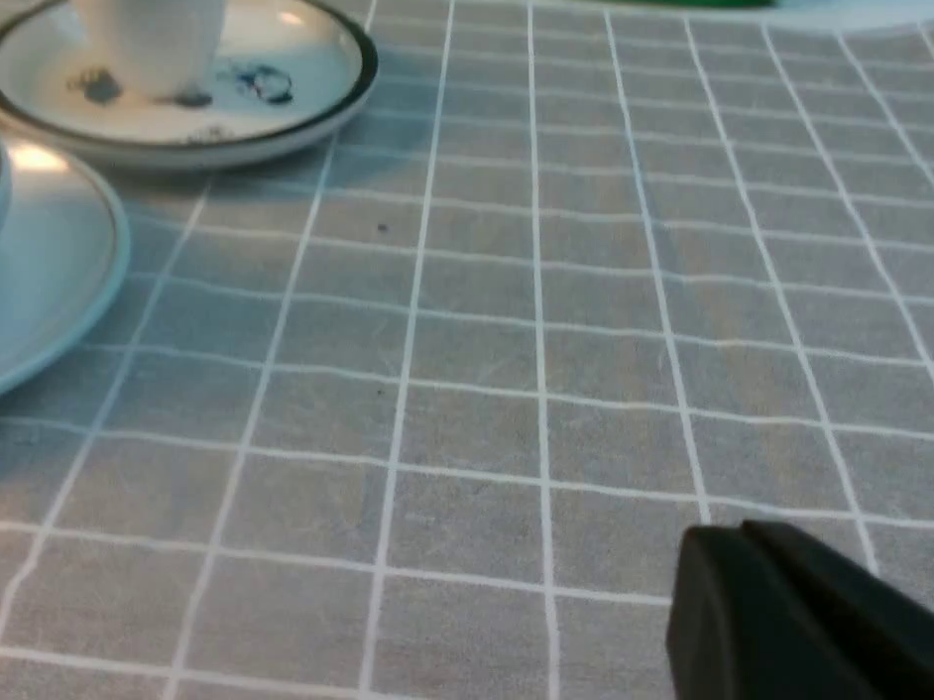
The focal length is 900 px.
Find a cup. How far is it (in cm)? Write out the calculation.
Pixel: (153, 24)
Edge pixels: (91, 44), (218, 44)
Apparent span = 218 - 91 = 127 px
Real span ≈ 6.0 cm
Distance from the camera = focal length * real span / apparent span = 900 * 6.0 / 127 = 42.5 cm
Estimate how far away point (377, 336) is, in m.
0.323
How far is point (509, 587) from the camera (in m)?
0.251
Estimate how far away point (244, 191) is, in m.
0.382
